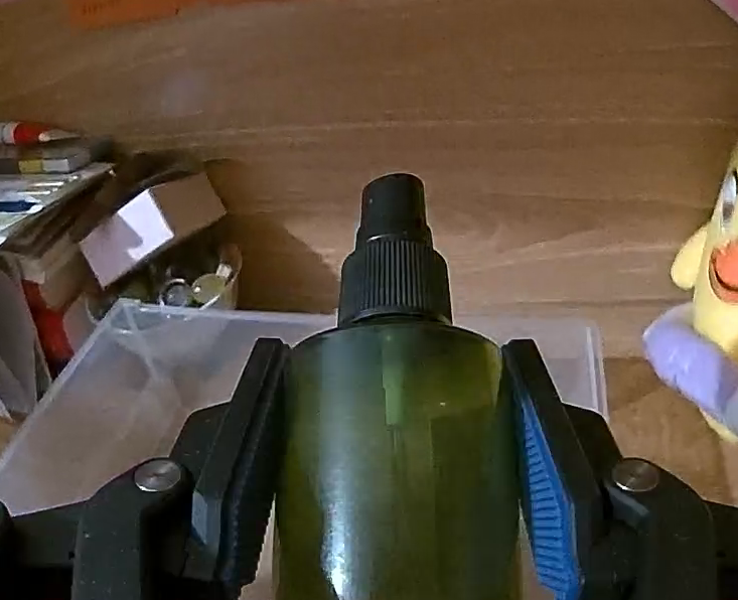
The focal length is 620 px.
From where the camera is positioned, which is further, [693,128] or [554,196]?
[554,196]

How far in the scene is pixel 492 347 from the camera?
105 millimetres

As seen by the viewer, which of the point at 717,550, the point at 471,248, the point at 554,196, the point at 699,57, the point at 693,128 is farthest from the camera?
the point at 471,248

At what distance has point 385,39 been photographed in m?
0.327

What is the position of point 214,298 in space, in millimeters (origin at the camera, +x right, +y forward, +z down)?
(-95, 377, 0)

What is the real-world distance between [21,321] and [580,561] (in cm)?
39.6

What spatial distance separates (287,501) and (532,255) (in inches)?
12.66

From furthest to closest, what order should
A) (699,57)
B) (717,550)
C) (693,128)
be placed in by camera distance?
1. (693,128)
2. (699,57)
3. (717,550)

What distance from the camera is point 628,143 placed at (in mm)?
328

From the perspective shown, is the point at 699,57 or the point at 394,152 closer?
the point at 699,57

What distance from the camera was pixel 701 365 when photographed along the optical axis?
0.240 metres

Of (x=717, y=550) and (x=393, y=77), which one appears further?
(x=393, y=77)

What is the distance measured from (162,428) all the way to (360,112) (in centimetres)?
22.5

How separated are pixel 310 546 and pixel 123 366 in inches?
11.13

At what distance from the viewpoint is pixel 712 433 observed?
0.297 meters

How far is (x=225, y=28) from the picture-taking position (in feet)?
1.127

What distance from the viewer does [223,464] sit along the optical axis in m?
0.084

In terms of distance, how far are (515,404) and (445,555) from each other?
29mm

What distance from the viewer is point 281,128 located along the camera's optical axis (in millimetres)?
376

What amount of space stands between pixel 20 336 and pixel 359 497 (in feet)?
1.202

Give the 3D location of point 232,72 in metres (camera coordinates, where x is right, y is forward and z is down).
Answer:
(-0.086, 0.361, -0.139)

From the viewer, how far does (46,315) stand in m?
0.380

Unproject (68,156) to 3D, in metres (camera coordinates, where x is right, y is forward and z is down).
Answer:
(-0.203, 0.375, -0.090)
